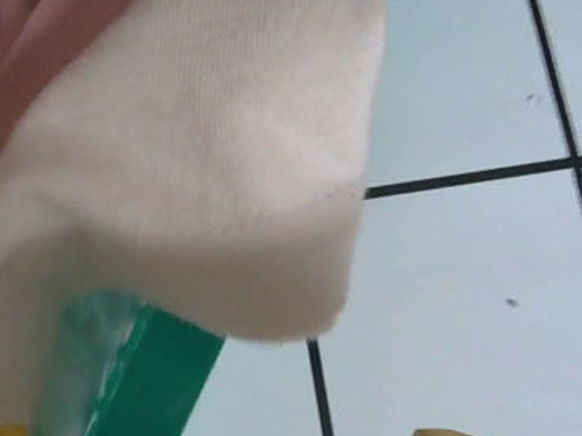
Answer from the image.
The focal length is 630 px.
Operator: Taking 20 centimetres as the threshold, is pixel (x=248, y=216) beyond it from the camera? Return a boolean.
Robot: false
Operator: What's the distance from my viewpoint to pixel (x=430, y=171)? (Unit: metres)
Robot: 0.227 metres
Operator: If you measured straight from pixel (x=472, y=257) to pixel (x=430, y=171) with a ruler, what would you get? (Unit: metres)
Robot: 0.033 metres
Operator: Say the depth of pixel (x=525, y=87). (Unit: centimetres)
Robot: 23.5 centimetres
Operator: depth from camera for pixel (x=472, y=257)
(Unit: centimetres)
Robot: 22.2 centimetres
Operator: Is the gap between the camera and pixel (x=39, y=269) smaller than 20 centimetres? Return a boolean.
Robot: true
